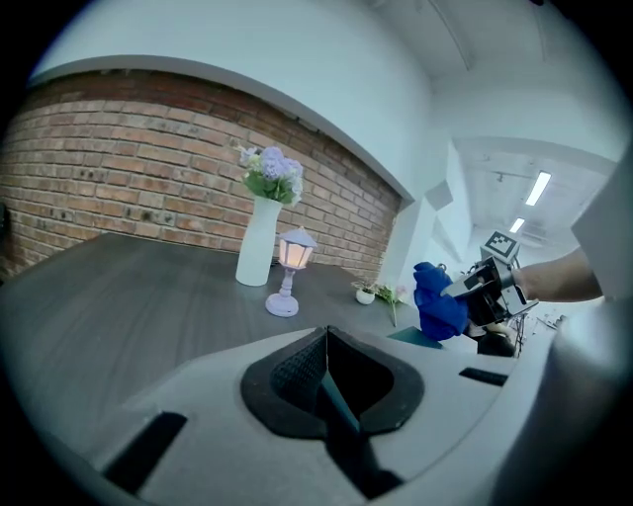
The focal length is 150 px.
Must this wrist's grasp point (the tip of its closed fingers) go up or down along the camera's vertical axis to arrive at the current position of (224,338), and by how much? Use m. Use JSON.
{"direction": "down", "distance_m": 0.076}

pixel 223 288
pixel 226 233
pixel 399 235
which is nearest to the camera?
pixel 223 288

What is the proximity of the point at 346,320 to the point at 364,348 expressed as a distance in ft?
0.98

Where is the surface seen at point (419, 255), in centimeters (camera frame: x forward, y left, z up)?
(120.8, -90.4, -1.1)

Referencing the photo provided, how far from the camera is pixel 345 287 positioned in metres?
0.59

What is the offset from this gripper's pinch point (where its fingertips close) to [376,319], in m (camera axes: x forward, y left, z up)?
(0.279, -0.151, -0.133)

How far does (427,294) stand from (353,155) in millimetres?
861

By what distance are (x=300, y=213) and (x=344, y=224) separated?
0.30 meters

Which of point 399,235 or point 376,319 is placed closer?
point 376,319

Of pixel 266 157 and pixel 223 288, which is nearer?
pixel 266 157

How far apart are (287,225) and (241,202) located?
0.23m

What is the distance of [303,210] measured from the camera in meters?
0.72

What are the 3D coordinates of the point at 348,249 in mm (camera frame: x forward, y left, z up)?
(970, -188, 31)

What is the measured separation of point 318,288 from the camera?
50.6 cm

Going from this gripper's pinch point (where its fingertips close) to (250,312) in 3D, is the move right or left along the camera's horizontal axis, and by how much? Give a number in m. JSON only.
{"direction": "left", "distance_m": 0.147}

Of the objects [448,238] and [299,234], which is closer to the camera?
[299,234]

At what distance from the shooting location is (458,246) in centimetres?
250.8

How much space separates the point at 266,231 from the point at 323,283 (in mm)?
299

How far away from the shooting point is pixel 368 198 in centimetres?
94.2

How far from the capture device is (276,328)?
254mm

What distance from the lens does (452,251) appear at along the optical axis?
100.58 inches

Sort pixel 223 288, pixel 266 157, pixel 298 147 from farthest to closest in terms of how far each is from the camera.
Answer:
pixel 298 147 > pixel 223 288 > pixel 266 157

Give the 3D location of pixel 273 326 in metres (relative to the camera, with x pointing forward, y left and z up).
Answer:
(0.255, 0.087, -0.135)

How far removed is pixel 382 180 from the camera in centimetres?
97.1

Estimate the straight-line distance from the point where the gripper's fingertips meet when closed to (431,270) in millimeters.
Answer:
243

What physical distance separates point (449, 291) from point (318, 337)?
0.864ft

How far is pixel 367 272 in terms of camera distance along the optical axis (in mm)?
1156
